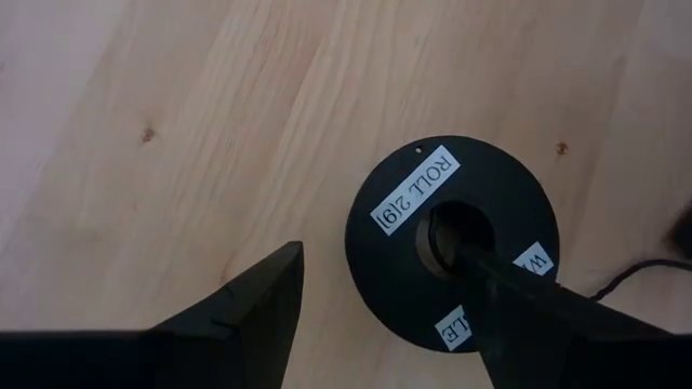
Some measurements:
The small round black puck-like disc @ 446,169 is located 3.5 centimeters from the end effector's fingertips.
